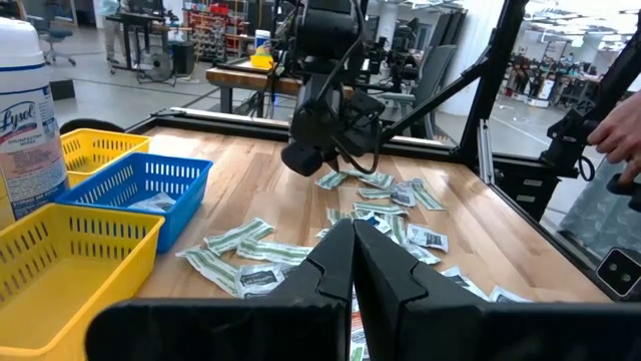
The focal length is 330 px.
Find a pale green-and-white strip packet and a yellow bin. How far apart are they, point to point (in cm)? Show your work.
Pale green-and-white strip packet: at (254, 230), depth ~ 41.3 cm
Yellow bin: at (78, 250), depth ~ 32.0 cm
Offset across the image ~ 15.7 cm
Depth offset = 41.3 - 32.0 = 9.3 cm
Distance = sqrt(offset across the image**2 + depth offset**2) = sqrt(15.7**2 + 9.3**2) = 18.2 cm
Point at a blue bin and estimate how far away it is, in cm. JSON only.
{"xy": [145, 174], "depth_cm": 45.1}
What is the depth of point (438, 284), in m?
0.06
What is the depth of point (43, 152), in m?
0.29
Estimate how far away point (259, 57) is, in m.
2.12
